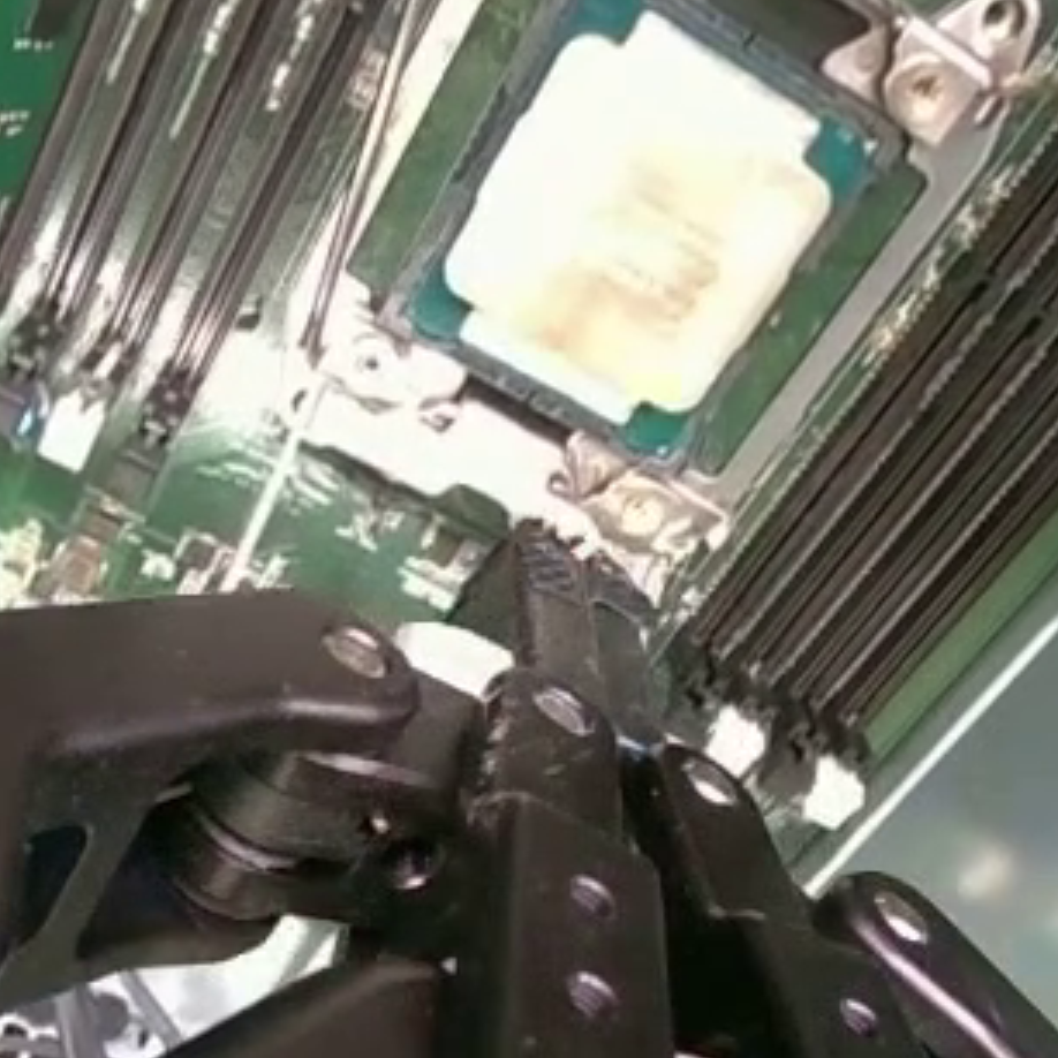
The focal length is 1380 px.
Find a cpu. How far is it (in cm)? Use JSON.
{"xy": [651, 195], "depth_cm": 18.5}
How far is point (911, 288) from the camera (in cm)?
19.8
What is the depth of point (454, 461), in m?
0.210
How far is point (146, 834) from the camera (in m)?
0.108
